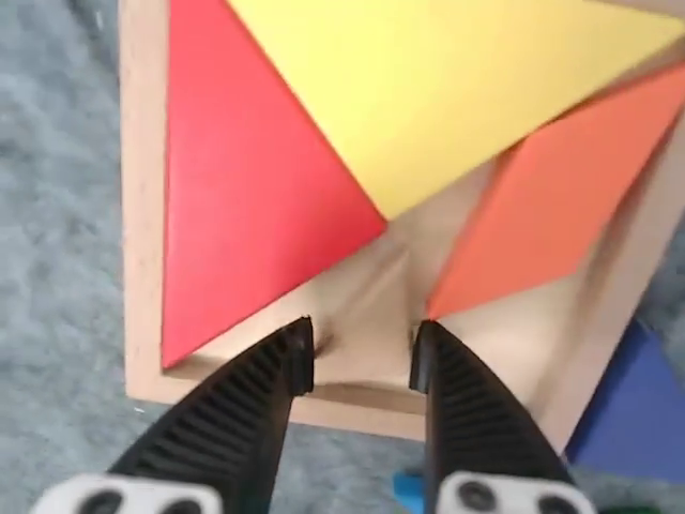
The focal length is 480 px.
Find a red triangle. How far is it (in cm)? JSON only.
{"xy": [245, 192], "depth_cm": 10.7}
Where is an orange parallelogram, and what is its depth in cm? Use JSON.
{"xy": [557, 203], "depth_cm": 10.7}
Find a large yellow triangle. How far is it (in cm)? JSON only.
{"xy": [428, 86], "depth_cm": 9.6}
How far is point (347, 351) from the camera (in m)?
0.130
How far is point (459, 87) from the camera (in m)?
0.096
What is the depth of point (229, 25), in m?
0.093
